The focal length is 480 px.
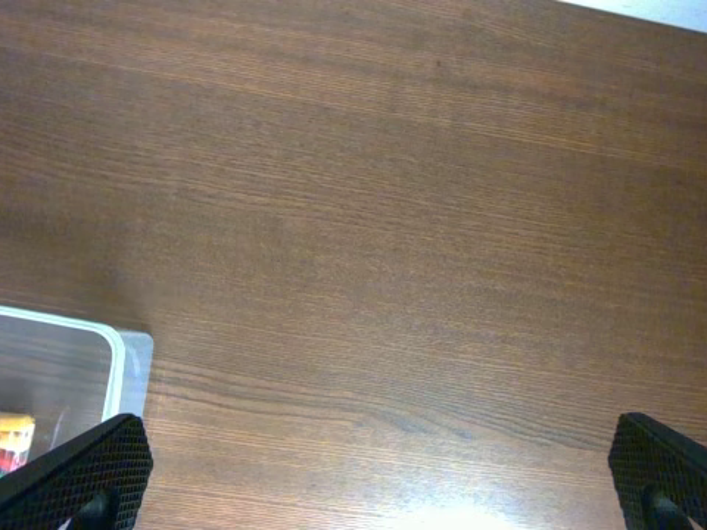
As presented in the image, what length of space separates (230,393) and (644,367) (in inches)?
14.89

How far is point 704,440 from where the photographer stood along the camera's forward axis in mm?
436

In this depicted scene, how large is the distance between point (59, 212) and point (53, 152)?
5.2 centimetres

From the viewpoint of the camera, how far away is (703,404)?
439 millimetres

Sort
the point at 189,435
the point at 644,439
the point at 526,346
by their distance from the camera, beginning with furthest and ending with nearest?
the point at 526,346 → the point at 189,435 → the point at 644,439

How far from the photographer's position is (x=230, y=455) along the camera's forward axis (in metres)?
0.401

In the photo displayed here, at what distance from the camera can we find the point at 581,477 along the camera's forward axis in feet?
1.386

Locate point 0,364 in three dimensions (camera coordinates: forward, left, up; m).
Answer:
(0.393, 0.284, -0.080)

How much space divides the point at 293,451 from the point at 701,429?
38.2 centimetres

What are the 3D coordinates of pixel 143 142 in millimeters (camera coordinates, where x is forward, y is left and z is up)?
(418, 181, 106)

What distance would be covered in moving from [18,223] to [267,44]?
0.261 meters

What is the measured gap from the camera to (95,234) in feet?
1.338

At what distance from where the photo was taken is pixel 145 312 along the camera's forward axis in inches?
15.96

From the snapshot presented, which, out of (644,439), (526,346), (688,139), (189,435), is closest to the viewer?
(644,439)

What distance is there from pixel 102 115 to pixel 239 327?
0.714 ft

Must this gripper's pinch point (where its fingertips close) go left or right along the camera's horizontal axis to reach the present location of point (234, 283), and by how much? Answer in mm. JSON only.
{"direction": "left", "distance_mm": 105}

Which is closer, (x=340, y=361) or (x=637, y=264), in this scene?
(x=340, y=361)

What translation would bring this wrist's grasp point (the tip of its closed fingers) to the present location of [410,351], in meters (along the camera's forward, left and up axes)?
(0.325, -0.047, -0.041)

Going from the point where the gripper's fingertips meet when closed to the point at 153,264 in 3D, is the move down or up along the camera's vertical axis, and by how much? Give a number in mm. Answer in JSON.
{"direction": "up", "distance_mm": 35}

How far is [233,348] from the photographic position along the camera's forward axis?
409 millimetres

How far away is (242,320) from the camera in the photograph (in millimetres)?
411

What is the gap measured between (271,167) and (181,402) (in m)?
0.214

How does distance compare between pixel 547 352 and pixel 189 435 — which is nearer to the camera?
pixel 189 435

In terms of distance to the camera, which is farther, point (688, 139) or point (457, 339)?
point (688, 139)

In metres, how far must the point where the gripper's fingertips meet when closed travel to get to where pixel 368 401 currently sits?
0.330

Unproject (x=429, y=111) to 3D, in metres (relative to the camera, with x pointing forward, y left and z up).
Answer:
(0.442, -0.071, 0.143)

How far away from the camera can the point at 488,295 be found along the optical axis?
0.431 metres
